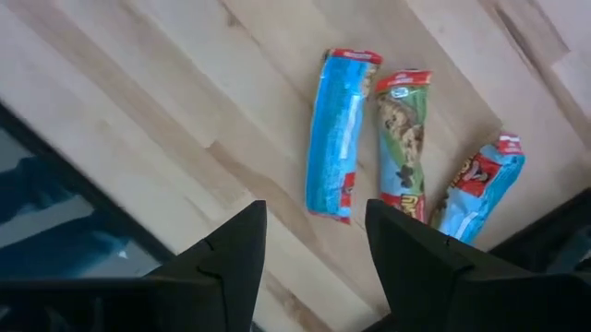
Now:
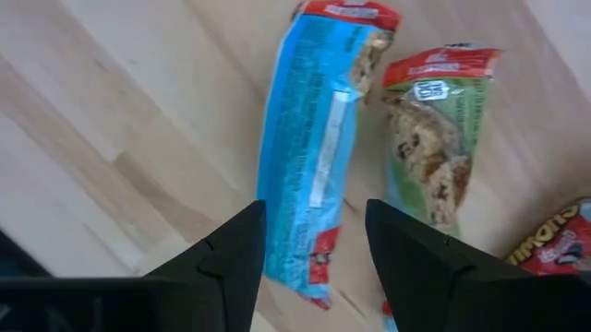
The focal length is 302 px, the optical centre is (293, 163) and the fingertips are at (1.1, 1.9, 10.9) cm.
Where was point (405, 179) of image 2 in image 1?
[390, 138]
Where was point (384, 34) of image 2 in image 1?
[375, 66]
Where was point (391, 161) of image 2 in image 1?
[382, 130]
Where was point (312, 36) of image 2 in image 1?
[339, 67]
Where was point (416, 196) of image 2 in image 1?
[396, 147]
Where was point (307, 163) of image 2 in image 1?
[338, 134]
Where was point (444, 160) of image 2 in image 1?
[409, 127]
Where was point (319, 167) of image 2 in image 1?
[345, 135]
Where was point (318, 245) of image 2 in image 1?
[345, 182]
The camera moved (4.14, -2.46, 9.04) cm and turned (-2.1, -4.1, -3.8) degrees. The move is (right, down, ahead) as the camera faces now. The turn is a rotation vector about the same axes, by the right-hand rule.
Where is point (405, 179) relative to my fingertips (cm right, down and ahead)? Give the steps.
Match in image 1: (390, 138)
Lens distortion: small
Without the rotation = (390, 138) rotated by (2.1, 4.1, 3.8) degrees = (417, 133)
Shift in y = 133 − 179 = -46 px
Pixels from centre = 133 − 163 = -30 px
Depth = (focal length × move down − pixels from centre × move ahead) ÷ shift = (302 × (-2.46) − (-30) × 9.04) ÷ (-46) = (-742.92 − (-271.2)) ÷ (-46) = -471.72 ÷ (-46) = 10.3 cm
Right of the camera = (x − centre x) × depth ÷ focal length = (405 − 293) × 10.3 ÷ 302 = 3.8 cm
Down from the camera = (y − centre y) × depth ÷ focal length = (179 − 163) × 10.3 ÷ 302 = 0.5 cm
Offset = (right, down, depth) − fingertips = (3.8, 0.5, 10.3) − (1.1, 1.9, 10.9) = (2.7, -1.4, -0.6) cm
Between the fingers? maybe
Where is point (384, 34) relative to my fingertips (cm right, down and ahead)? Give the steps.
Match in image 1: (375, 66)
Lens distortion: small
Without the rotation = (375, 66) rotated by (2.1, 4.1, 3.8) degrees = (407, 58)
Shift in y = 58 − 34 = 24 px
Pixels from centre = 58 − 163 = -105 px
Depth = (focal length × move down − pixels from centre × move ahead) ÷ shift = (302 × (-2.46) − (-105) × 9.04) ÷ 24 = (-742.92 − (-949.2)) ÷ 24 = 206.28 ÷ 24 = 8.6 cm
Right of the camera = (x − centre x) × depth ÷ focal length = (384 − 293) × 8.6 ÷ 302 = 2.6 cm
Down from the camera = (y − centre y) × depth ÷ focal length = (34 − 163) × 8.6 ÷ 302 = -3.7 cm
Offset = (right, down, depth) − fingertips = (2.6, -3.7, 8.6) − (1.1, 1.9, 10.9) = (1.5, -5.6, -2.3) cm
Between the fingers? no
